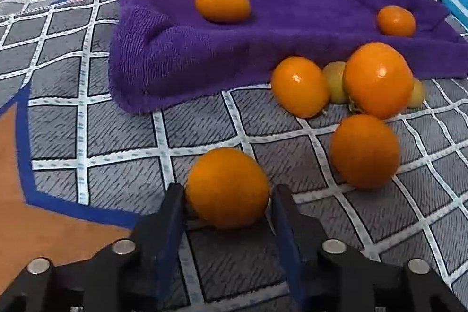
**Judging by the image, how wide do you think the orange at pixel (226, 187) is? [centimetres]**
Approximately 3.4 centimeters.

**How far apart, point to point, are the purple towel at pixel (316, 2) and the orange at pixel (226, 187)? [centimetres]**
Approximately 24.0 centimeters.

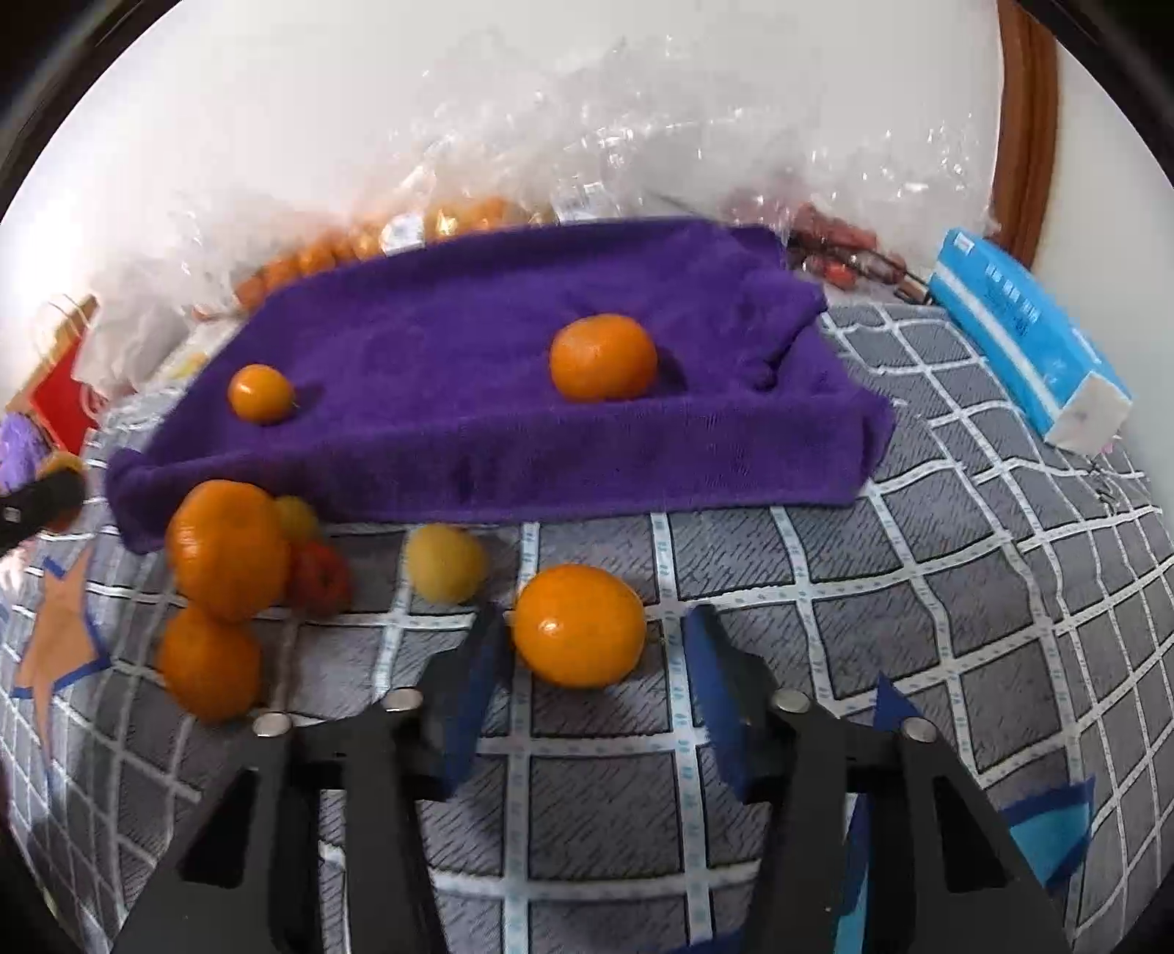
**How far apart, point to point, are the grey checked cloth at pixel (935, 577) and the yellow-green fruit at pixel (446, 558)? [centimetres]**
Approximately 15.5 centimeters.

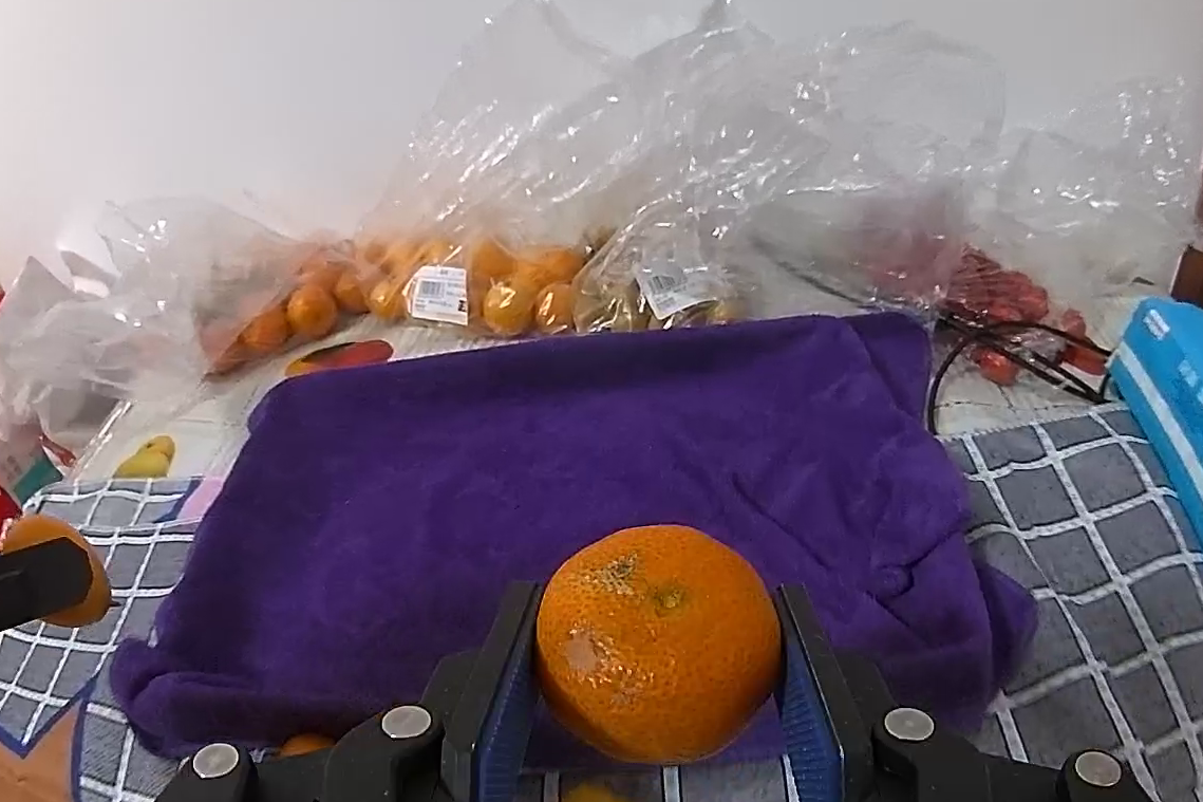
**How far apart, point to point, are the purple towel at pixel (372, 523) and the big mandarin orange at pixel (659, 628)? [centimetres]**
Approximately 24.6 centimeters.

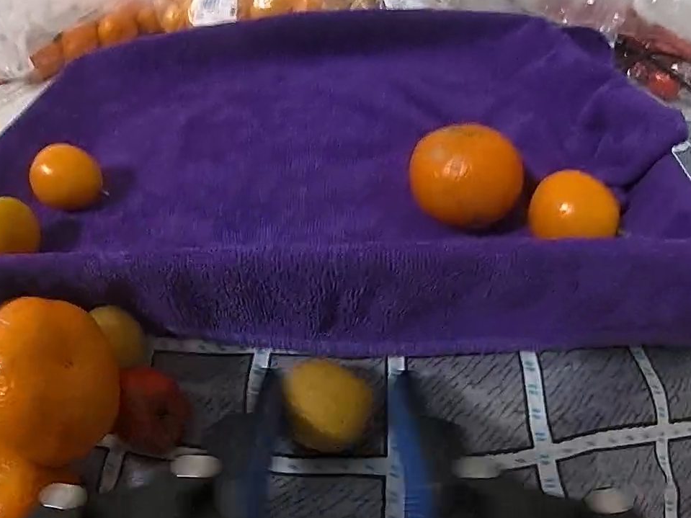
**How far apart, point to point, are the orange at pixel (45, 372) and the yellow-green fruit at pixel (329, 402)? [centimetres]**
Approximately 6.8 centimeters.

